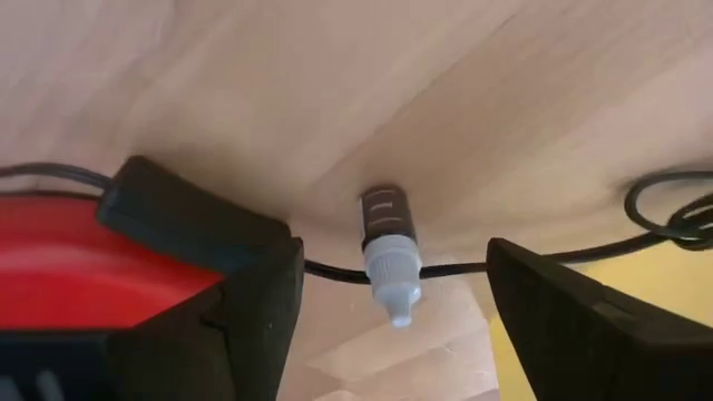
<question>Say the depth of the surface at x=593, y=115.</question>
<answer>0.112 meters.</answer>
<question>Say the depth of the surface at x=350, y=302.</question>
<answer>0.178 meters.</answer>
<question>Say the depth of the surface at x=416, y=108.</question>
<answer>0.107 meters.</answer>
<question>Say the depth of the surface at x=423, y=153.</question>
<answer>0.119 meters.</answer>
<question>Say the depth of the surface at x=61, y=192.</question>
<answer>0.117 meters.</answer>
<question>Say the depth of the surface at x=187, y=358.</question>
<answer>0.054 meters.</answer>
